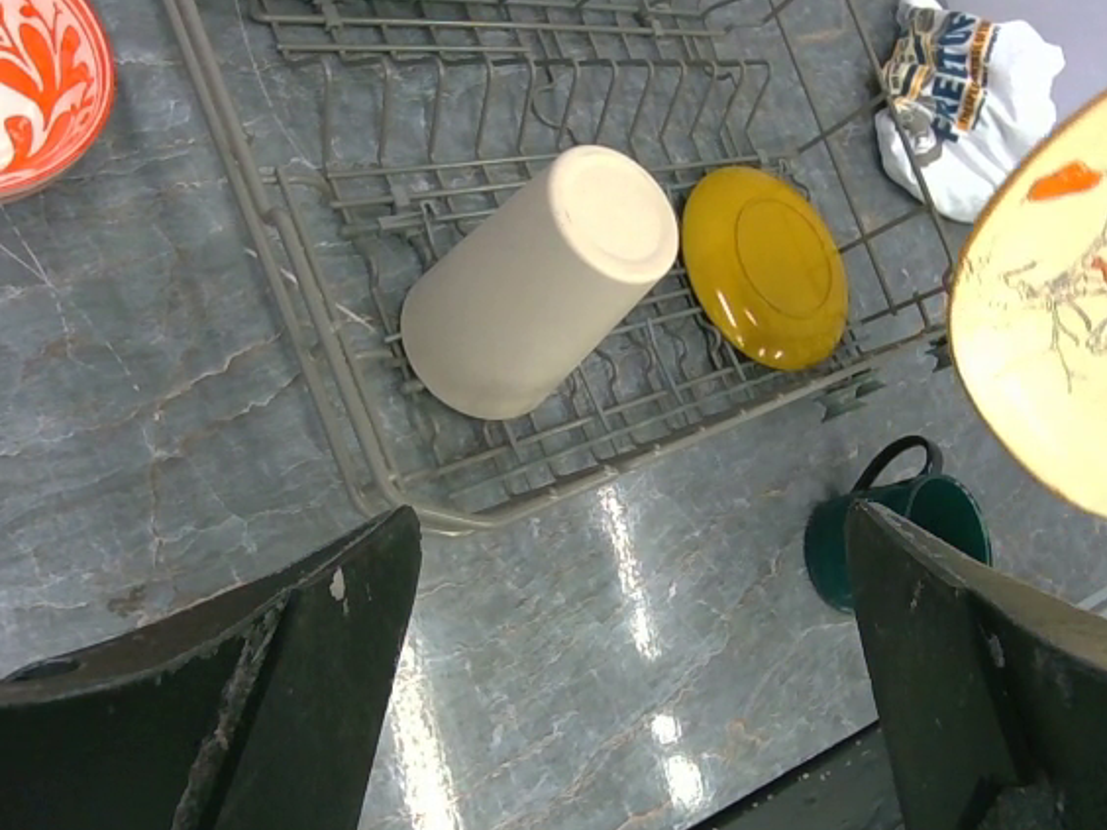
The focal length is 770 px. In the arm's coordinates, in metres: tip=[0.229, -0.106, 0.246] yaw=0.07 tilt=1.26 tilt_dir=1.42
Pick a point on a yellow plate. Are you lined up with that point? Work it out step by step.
Yellow plate: at (766, 269)
Where the gripper would land, going straight down: (334, 602)
Gap right in the image ≈ 0.244 m
Gap up in the image ≈ 0.222 m
Image right, in the arm's axes = (cos(yaw), sin(yaw)) = (cos(0.07), sin(0.07)) = (0.998, 0.070)
Image up, in the arm's axes = (-sin(yaw), cos(yaw)) = (-0.070, 0.998)
Move = gap right * image right + gap up * image up = 0.244 * (0.998, 0.070) + 0.222 * (-0.070, 0.998) = (0.228, 0.239) m
Goal = tip + move = (0.229, -0.106) + (0.228, 0.239) = (0.457, 0.133) m
Distance to move = sqrt(0.228^2 + 0.239^2) = 0.330 m
Lined up (within 0.02 m)? 0.330 >= 0.02, so no
